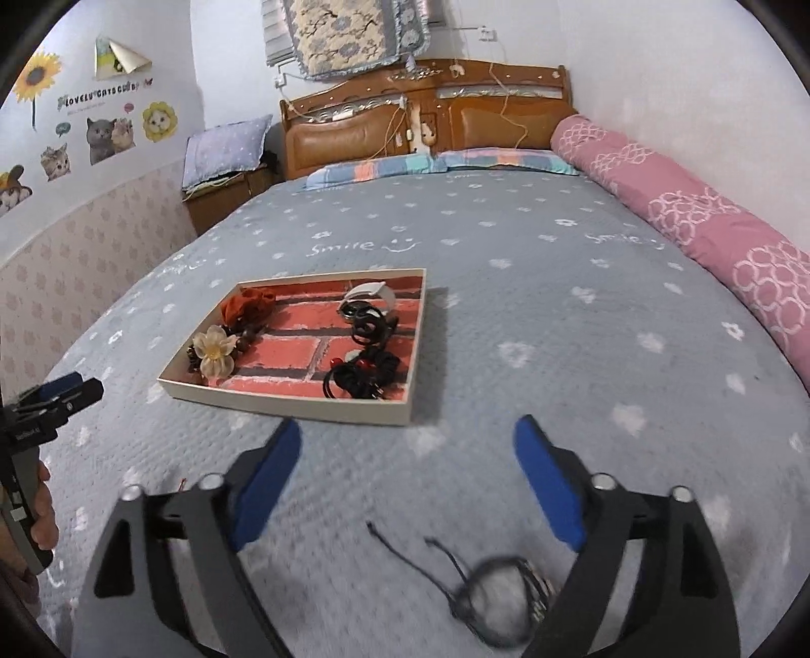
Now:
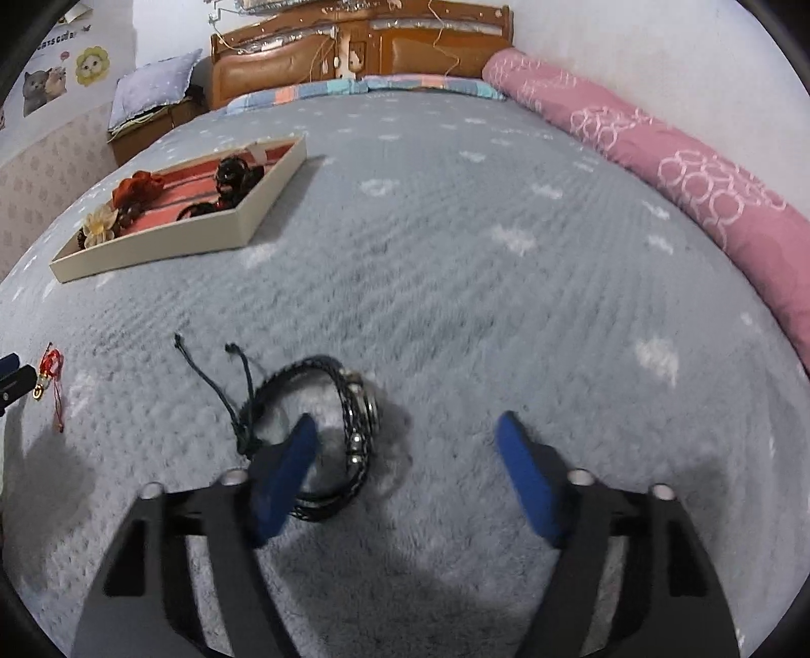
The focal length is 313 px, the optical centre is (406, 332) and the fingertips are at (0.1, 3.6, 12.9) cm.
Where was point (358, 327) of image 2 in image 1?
[530, 526]
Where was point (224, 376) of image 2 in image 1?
[427, 563]
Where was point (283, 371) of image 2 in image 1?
[482, 563]
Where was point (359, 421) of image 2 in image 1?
[540, 595]
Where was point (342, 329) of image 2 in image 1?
[519, 528]
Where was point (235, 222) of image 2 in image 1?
[402, 412]
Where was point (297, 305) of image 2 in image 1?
[480, 506]
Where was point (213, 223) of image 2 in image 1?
[379, 407]
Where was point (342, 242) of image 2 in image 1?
[504, 438]
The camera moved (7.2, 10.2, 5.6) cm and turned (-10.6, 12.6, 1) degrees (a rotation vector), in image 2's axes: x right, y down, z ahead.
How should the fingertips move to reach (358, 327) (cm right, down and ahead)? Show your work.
Match in image 1: (530, 526)
Lens distortion: too large to triangulate
Depth by eye ≈ 16.3 cm
Right of the camera = (x − centre x) × depth / focal length = (358 − 406) × 16.3 / 313 = -2.5 cm
Down from the camera = (y − centre y) × depth / focal length = (327 − 332) × 16.3 / 313 = -0.3 cm
Offset = (right, down, depth) − fingertips = (-2.5, -0.3, 16.3) − (0.1, 3.6, 12.9) = (-2.6, -3.9, 3.4) cm
Would closing now pinch that exact spot? no
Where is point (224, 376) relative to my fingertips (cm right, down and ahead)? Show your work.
Match in image 1: (427, 563)
Lens distortion: too large to triangulate
Depth by eye ≈ 14.2 cm
Right of the camera ≈ -9.5 cm
Down from the camera ≈ 2.3 cm
Offset = (right, down, depth) − fingertips = (-9.5, 2.3, 14.2) − (0.1, 3.6, 12.9) = (-9.6, -1.3, 1.3) cm
Would closing now pinch that exact spot? no
